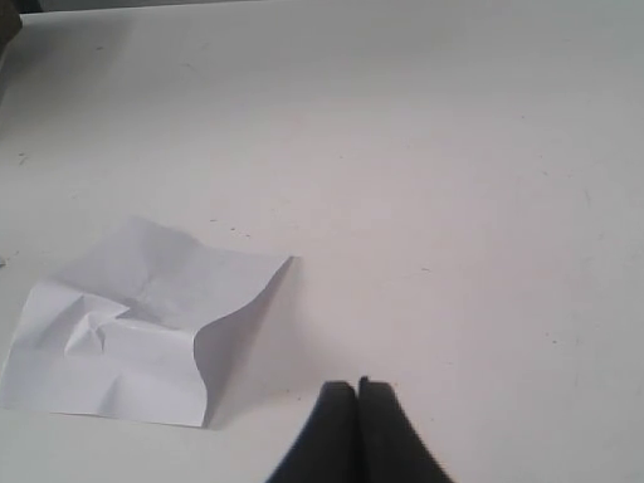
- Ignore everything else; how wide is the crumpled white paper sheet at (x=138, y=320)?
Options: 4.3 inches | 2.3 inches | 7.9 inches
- 4.3 inches
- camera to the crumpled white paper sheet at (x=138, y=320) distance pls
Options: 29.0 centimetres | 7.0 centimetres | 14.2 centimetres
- 29.0 centimetres
